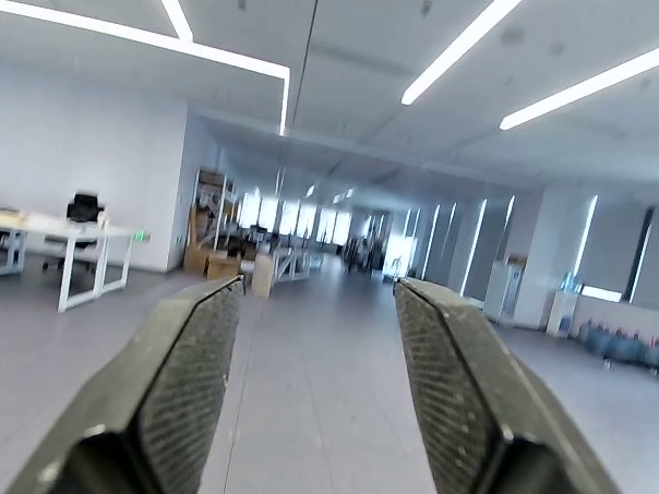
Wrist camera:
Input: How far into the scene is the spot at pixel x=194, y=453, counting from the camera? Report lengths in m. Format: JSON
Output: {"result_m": 0.064}
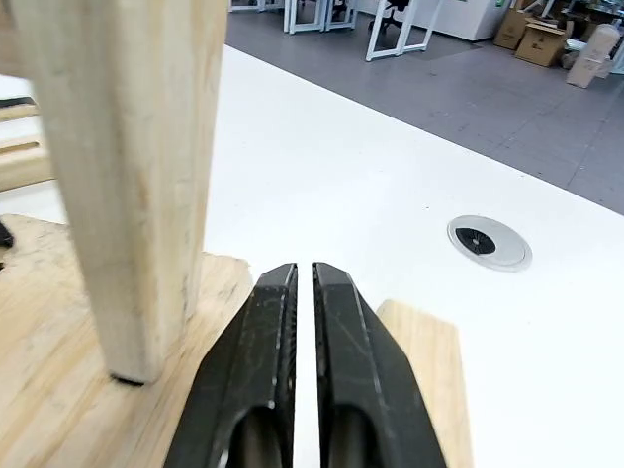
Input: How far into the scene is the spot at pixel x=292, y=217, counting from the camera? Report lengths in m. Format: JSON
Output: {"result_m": 0.228}
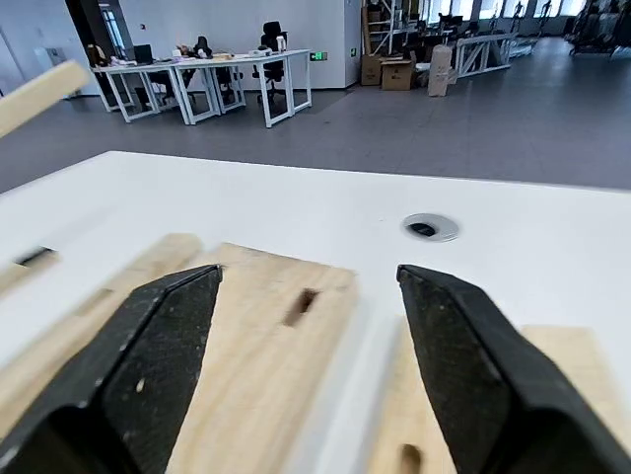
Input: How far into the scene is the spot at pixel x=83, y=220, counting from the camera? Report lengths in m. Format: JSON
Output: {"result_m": 0.418}
